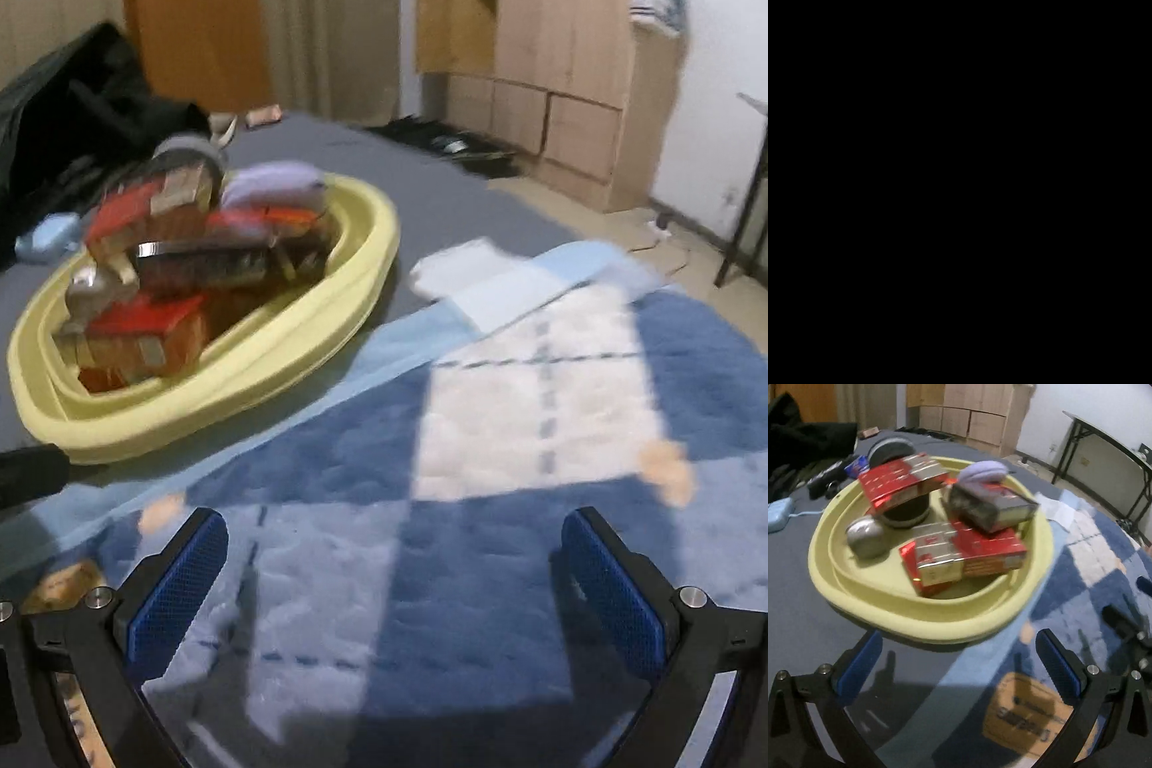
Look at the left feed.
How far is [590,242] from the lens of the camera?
25.1 cm

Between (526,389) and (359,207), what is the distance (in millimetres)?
164

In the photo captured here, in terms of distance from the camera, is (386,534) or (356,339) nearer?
(386,534)

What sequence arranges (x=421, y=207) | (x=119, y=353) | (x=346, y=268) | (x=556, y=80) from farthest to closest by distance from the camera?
1. (x=556, y=80)
2. (x=421, y=207)
3. (x=346, y=268)
4. (x=119, y=353)

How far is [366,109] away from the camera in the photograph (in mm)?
1853

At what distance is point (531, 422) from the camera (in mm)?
164

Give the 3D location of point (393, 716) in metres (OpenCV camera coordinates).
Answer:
(0.002, 0.099, 0.093)

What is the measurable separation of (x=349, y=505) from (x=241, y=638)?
0.065 meters

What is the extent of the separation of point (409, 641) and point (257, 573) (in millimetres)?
60

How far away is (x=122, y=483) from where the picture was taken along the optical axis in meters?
0.163

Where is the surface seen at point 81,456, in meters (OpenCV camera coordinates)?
(-0.138, 0.032, 0.149)

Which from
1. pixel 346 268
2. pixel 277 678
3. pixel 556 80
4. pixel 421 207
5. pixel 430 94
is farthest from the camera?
pixel 430 94

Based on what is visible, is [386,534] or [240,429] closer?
[386,534]

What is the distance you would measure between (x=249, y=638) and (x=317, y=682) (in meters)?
0.029

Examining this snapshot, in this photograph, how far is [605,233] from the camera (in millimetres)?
1292

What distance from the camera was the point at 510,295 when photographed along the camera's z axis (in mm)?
216

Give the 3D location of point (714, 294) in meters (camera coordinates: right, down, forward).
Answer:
(1.115, -0.316, 1.041)

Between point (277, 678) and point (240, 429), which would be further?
point (240, 429)

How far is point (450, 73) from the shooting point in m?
1.724

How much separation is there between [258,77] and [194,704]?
218.4 centimetres

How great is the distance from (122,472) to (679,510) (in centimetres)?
24.3

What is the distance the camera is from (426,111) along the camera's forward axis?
2006 mm

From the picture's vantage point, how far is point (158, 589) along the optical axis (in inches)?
2.67
